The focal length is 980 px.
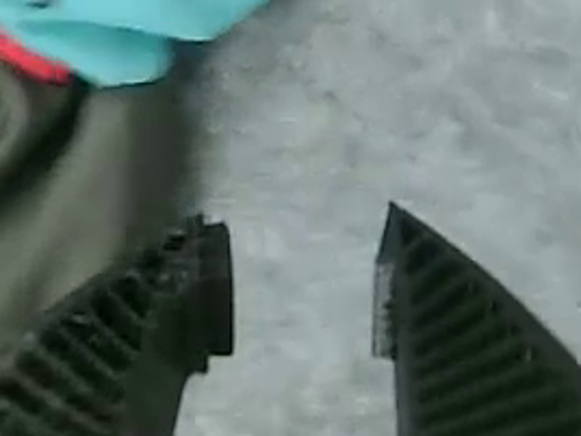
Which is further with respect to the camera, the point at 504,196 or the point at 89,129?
the point at 504,196

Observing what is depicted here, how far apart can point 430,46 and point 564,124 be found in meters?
0.042

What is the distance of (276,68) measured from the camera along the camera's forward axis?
0.272 m

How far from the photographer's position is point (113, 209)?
0.818 ft

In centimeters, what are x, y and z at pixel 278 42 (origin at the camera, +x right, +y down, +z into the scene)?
(-0.3, -4.9, 27.0)

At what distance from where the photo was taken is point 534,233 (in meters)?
0.276

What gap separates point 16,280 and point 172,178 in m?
0.053

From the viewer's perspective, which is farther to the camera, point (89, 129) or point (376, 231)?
point (376, 231)

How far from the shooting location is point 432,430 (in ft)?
0.321

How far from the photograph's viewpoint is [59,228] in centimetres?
24.6

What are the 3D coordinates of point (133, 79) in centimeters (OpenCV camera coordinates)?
(-4.0, -3.5, 24.5)

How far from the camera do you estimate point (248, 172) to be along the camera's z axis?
278 millimetres

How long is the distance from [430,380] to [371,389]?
186mm

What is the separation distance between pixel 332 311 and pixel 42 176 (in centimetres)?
9.1

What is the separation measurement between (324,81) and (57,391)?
18.1cm

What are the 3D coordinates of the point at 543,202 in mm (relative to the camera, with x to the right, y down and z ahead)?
(69, -4, 274)

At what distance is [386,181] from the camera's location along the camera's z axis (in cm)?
27.5

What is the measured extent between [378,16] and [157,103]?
6.5 cm

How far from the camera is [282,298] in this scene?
28.4 centimetres

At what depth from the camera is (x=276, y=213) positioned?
28.0 cm

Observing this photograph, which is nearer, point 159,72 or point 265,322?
point 159,72
